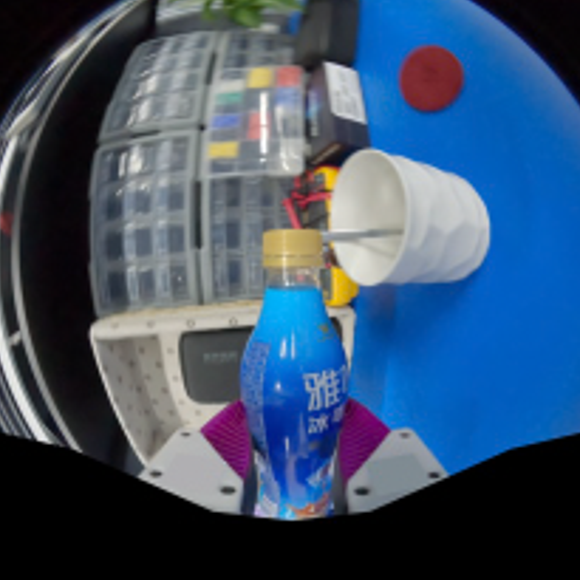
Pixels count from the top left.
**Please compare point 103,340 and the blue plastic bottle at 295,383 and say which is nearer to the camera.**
Looking at point 103,340 and the blue plastic bottle at 295,383, the camera sits closer to the blue plastic bottle at 295,383.

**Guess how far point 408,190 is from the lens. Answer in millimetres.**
In this image, the depth of point 408,190 is roughly 102 millimetres.

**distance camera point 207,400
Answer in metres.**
Looking through the camera, point 207,400 is about 0.278 metres away.

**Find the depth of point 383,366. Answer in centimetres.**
The camera sees point 383,366 at a depth of 26.5 centimetres.

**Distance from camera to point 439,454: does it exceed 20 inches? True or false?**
false

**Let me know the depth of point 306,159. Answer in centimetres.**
The depth of point 306,159 is 30.2 centimetres.

